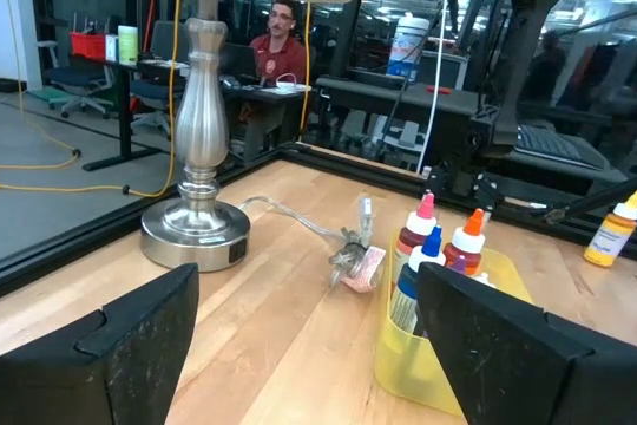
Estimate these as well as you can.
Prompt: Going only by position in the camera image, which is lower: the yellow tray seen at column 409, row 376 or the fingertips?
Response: the yellow tray seen at column 409, row 376

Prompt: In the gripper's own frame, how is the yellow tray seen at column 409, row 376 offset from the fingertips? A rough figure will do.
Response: right 9 centimetres / down 15 centimetres / forward 12 centimetres

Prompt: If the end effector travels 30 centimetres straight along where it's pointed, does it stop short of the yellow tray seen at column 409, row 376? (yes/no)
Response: no

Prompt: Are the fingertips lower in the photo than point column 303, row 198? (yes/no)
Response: yes

